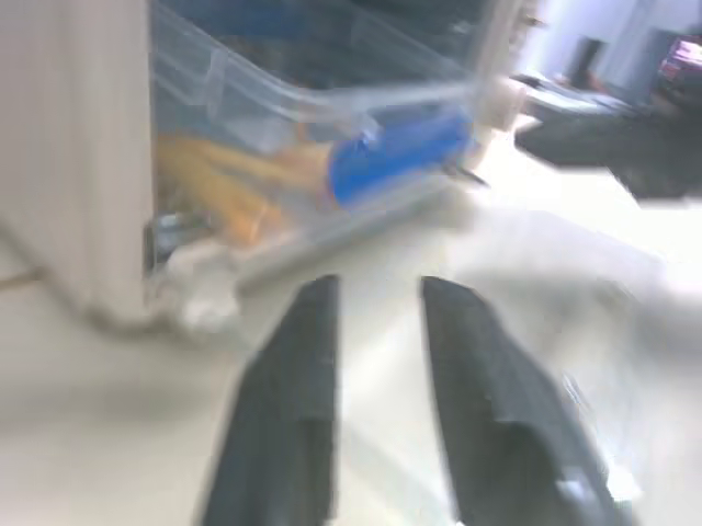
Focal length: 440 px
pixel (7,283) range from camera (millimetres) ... 175
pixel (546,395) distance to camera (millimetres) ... 63
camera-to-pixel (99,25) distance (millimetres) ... 103
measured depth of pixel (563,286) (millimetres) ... 267
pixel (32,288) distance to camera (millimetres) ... 174
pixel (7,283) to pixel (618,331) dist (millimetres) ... 298
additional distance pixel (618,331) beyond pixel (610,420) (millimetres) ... 57
